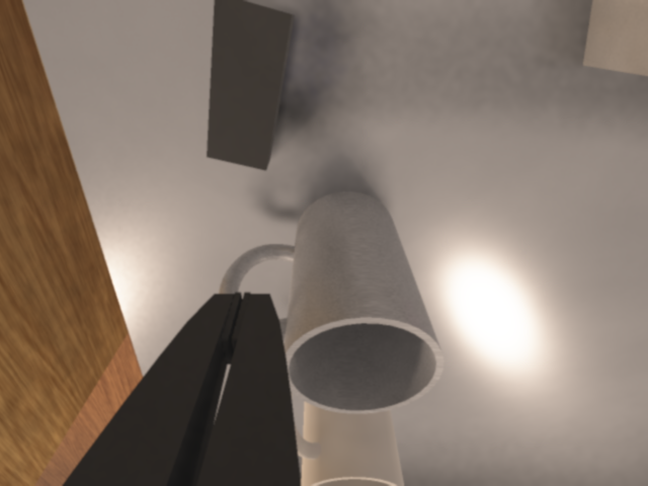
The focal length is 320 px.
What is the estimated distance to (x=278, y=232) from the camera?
0.713ft

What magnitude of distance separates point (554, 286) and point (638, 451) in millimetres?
347

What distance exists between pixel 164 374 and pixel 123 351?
65.64 inches

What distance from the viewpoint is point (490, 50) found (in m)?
0.160

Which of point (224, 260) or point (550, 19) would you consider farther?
point (224, 260)

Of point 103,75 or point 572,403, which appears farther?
point 572,403

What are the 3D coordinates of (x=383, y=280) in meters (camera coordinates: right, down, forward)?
(0.024, 0.016, 0.134)

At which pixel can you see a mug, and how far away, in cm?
(345, 290), 12.8 cm

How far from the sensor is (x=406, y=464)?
0.429 m

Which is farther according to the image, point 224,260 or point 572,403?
point 572,403

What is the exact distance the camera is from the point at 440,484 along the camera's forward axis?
1.538 feet

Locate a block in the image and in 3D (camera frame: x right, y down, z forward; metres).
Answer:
[246, 81], at (-0.037, -0.075, 0.148)

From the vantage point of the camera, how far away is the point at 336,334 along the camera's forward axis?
187mm

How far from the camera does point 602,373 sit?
31.5 centimetres

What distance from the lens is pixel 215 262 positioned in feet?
0.758

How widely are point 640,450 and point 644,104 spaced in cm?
45.6

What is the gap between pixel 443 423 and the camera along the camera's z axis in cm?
36.8

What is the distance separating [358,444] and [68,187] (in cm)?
76.8

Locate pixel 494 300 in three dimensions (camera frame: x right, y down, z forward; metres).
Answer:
(0.132, 0.046, 0.257)
